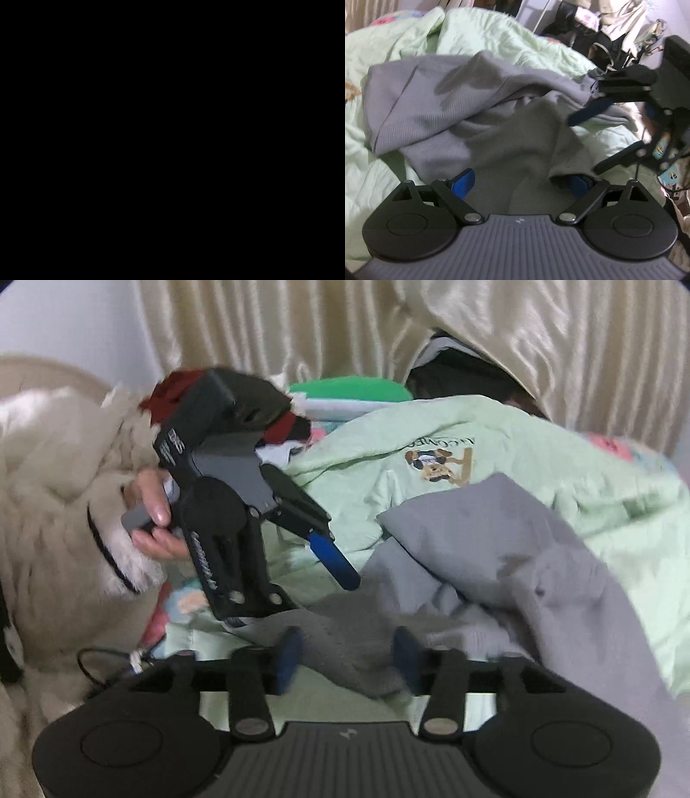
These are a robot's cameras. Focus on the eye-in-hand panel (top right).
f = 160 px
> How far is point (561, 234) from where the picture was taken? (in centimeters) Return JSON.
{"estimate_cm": 5.2}
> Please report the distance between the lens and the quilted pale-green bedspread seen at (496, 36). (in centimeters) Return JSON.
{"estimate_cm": 50.5}
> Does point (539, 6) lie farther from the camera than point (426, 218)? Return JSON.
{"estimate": true}
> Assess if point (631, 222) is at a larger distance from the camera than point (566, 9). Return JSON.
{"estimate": false}
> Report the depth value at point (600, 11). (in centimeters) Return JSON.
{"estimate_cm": 104.3}
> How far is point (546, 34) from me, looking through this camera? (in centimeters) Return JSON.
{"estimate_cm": 137.3}
